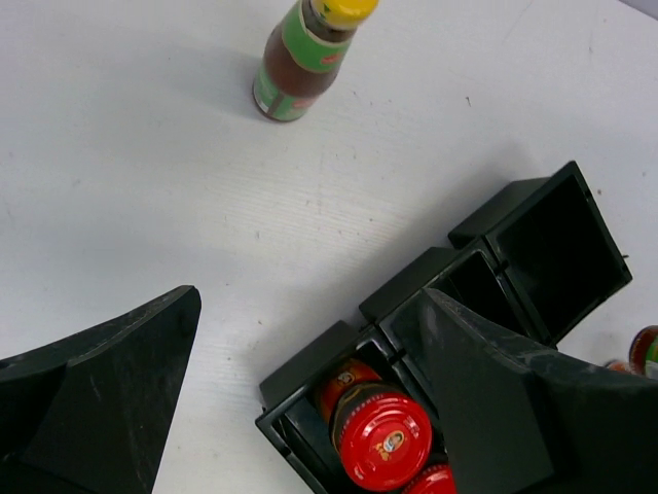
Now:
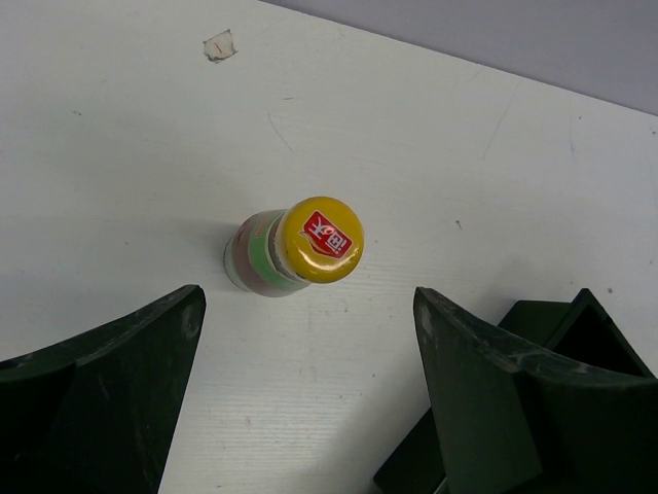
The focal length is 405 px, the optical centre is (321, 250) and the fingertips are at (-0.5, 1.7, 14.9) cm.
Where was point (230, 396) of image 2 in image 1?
[245, 211]
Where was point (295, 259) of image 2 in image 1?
out of view
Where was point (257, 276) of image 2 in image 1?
[294, 64]
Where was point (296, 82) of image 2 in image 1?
out of view
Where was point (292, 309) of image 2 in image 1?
[307, 146]
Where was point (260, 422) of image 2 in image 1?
[267, 238]
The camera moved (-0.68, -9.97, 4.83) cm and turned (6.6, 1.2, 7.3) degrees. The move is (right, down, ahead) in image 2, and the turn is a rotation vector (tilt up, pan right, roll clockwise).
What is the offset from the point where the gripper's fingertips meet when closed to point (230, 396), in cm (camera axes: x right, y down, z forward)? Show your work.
Same point in image 1: (245, 211)
Lens distortion: small
Corrected for the turn = (245, 211) rotated by (-6.6, -1.2, -7.3) degrees = (235, 268)
Parallax in y = 268 − 396 = -128 px
Pixels from centre = 268 − 250 = 18 px
Depth = (focal length × move down − pixels from centre × move ahead) / parallax = (405 × (-9.97) − 18 × 4.83) / (-128) = (-4037.85 − 86.94) / (-128) = -4124.79 / (-128) = 32.2 cm
Right of the camera = (x − centre x) × depth / focal length = (230 − 321) × 32.2 / 405 = -7.2 cm
Down from the camera = (y − centre y) × depth / focal length = (396 − 250) × 32.2 / 405 = 11.6 cm
Offset = (right, down, depth) − fingertips = (-7.2, 11.6, 32.2) − (-0.5, 1.7, 14.9) = (-6.7, 9.9, 17.3) cm
Between the fingers? no
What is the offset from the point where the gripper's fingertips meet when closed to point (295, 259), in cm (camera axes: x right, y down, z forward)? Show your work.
Same point in image 1: out of view, so can't triangulate
Depth by eye ≈ 15.0 cm
Right of the camera = (x − centre x) × depth / focal length = (295 − 321) × 15.0 / 405 = -1.0 cm
Down from the camera = (y − centre y) × depth / focal length = (259 − 250) × 15.0 / 405 = 0.3 cm
Offset = (right, down, depth) − fingertips = (-1.0, 0.3, 15.0) − (-0.5, 1.7, 14.9) = (-0.5, -1.4, 0.1) cm
Between the fingers? maybe
